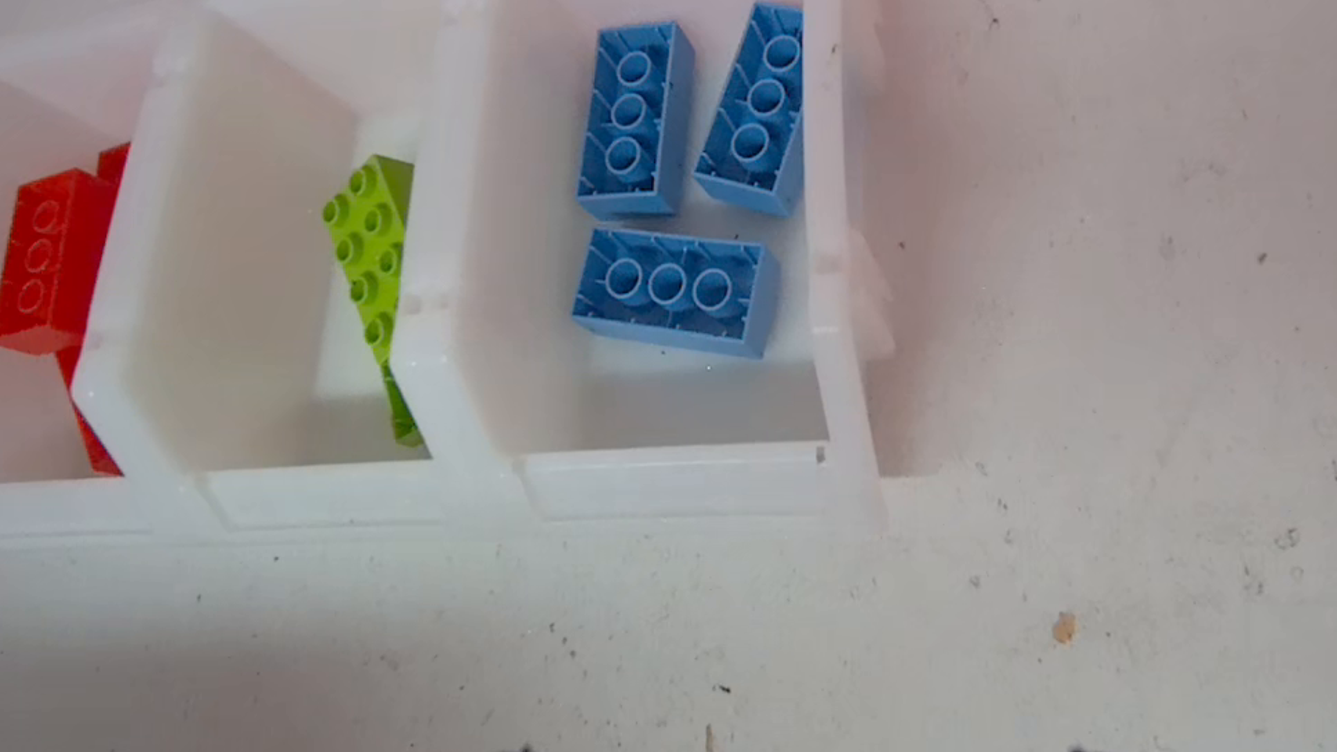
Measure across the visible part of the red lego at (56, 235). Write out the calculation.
Actual span: about 6.8 cm
Edge pixels: (29, 352), (72, 171)
Span in pixels = sqrt((72 - 29)^2 + (352 - 171)^2) = 186 px
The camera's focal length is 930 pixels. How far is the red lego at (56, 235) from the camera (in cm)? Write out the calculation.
Distance = focal length * actual span / span in pixels = 930 * 6.8 / 186 = 34.0 cm
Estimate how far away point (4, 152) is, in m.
0.377
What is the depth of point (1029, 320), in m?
0.290
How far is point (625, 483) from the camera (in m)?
0.268
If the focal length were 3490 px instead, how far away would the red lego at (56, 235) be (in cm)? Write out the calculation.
Distance = focal length * actual span / span in pixels = 3490 * 6.8 / 186 = 127.6 cm
